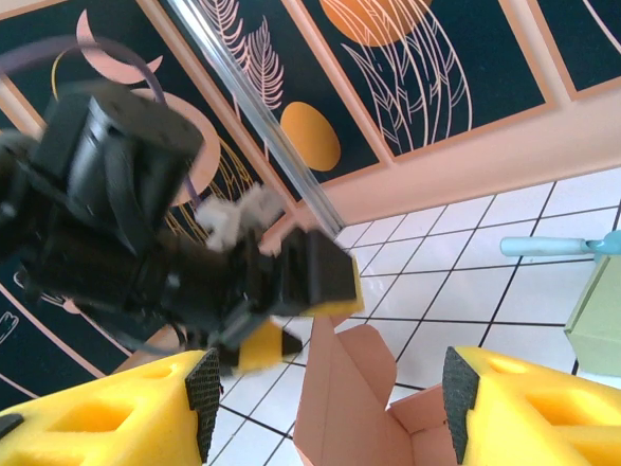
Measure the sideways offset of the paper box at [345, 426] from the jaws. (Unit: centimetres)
1.6 right

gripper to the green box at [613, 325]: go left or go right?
right

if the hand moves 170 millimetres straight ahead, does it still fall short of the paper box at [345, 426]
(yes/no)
no

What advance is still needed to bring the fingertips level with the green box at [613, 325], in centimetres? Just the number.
19.0

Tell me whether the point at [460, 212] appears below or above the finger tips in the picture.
above

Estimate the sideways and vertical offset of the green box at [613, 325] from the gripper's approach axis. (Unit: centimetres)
23.1 right / 15.3 down

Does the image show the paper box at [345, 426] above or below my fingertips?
below

